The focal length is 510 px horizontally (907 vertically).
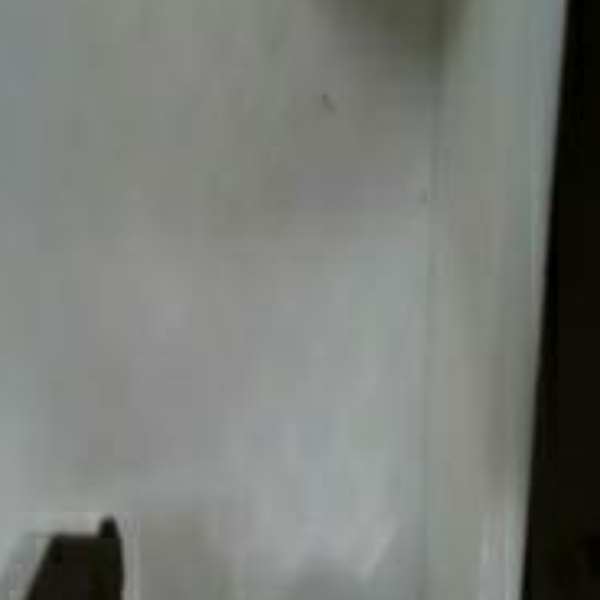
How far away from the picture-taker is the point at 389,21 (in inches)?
3.56

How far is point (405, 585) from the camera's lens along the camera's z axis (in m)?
0.109

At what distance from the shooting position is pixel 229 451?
3.98 inches

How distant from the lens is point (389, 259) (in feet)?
0.319

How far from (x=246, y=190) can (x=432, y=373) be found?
1.64 inches

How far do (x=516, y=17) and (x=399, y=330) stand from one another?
0.038 m

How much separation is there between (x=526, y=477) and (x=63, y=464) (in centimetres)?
8.8

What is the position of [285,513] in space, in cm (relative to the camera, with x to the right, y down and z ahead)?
(-0.3, 2.4, 10.4)

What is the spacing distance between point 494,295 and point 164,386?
63 mm

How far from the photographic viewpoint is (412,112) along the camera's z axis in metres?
0.093

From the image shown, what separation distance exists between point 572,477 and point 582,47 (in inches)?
1.76

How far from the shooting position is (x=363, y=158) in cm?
9.4

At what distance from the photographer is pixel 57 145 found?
3.52 inches

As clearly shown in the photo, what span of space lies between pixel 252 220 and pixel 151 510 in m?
0.039

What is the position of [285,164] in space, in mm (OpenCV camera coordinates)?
(-3, -14, 93)

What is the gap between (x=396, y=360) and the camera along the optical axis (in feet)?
0.330

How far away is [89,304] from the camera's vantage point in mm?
94

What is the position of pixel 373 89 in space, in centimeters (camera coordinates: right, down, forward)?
(1.3, -2.1, 9.2)
